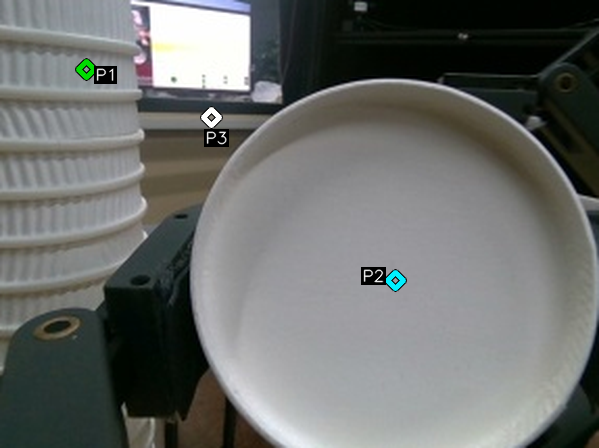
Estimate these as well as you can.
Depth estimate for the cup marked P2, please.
8.1 centimeters.
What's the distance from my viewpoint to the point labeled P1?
14.8 centimeters.
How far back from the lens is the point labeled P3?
164.7 centimeters.
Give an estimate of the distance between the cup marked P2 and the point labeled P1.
12.4 centimeters.
